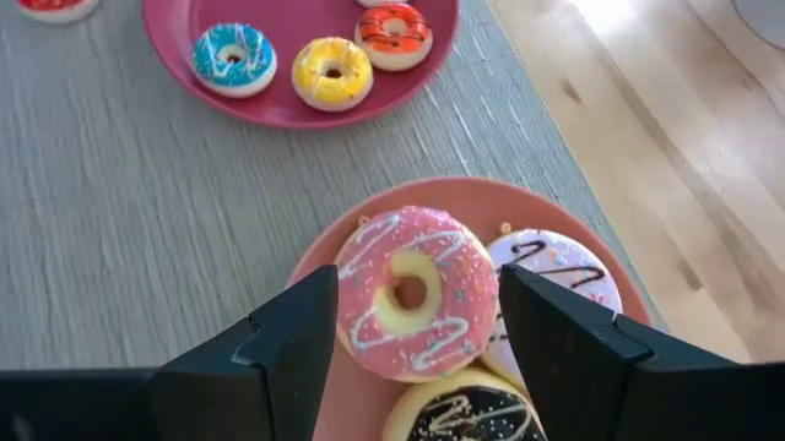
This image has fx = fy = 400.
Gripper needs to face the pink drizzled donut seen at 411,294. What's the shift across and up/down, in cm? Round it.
left: 0, then down: 5
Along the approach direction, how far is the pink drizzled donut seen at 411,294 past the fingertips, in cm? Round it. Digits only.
7
